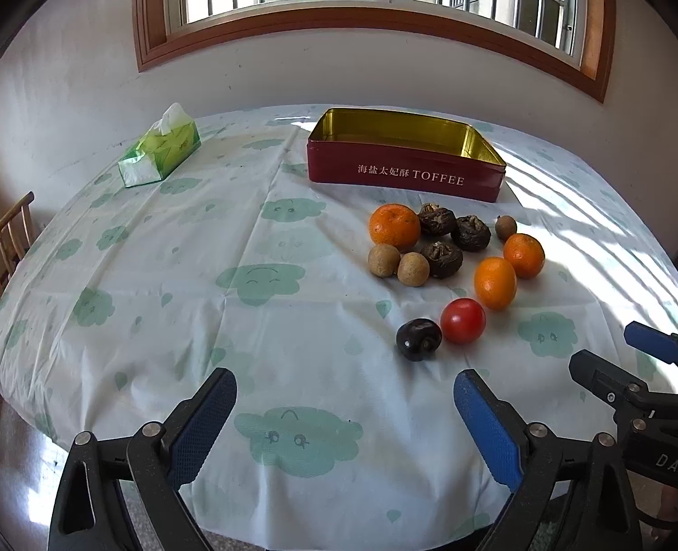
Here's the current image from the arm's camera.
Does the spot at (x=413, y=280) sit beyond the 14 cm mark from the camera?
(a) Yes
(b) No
a
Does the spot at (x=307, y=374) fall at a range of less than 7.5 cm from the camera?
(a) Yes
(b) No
b
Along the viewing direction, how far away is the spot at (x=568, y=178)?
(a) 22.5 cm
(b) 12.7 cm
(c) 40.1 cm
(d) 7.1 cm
c
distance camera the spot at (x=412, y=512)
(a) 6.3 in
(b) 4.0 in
b
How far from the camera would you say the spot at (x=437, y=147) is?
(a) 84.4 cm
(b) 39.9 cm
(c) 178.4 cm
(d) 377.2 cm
b
